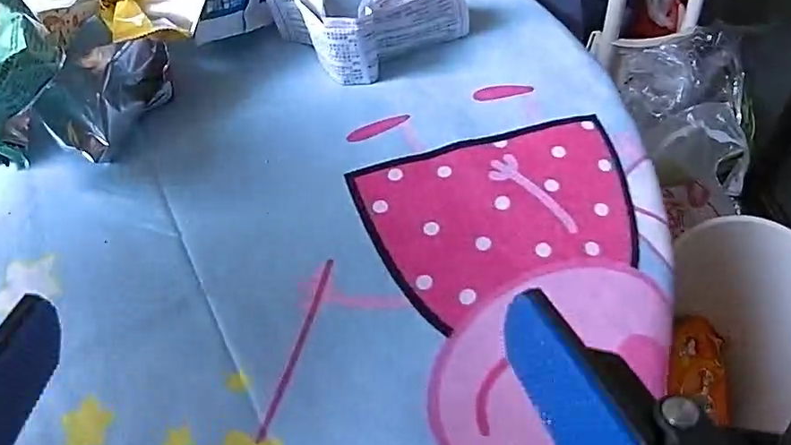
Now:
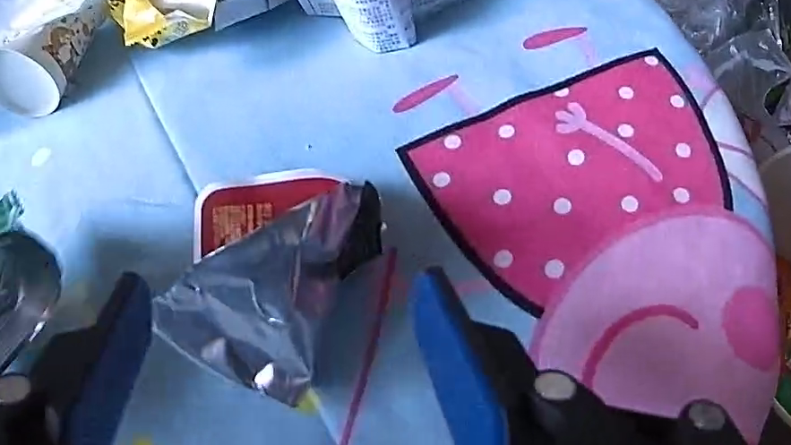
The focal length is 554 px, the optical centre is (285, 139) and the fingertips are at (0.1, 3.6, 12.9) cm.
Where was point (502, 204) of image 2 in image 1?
[431, 235]
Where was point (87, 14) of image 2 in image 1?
[79, 8]
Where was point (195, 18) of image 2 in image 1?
[179, 28]
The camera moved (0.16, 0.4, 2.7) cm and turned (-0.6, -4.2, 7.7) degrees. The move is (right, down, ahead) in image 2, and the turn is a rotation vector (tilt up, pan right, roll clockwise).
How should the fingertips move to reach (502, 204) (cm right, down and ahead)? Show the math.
Match in image 1: (431, 235)
Lens distortion: too large to triangulate
Estimated depth ≈ 18.2 cm
Right of the camera ≈ 7.6 cm
Down from the camera ≈ 2.3 cm
From the fingertips = (right, down, depth) − fingertips = (7.6, 2.3, 18.2) − (0.1, 3.6, 12.9) = (7.5, -1.3, 5.3) cm
Between the fingers? no
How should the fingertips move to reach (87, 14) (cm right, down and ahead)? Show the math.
Match in image 1: (79, 8)
Lens distortion: too large to triangulate
Estimated depth ≈ 31.8 cm
Right of the camera ≈ -12.2 cm
Down from the camera ≈ -7.7 cm
From the fingertips = (right, down, depth) − fingertips = (-12.2, -7.7, 31.8) − (0.1, 3.6, 12.9) = (-12.3, -11.3, 18.9) cm
Between the fingers? no
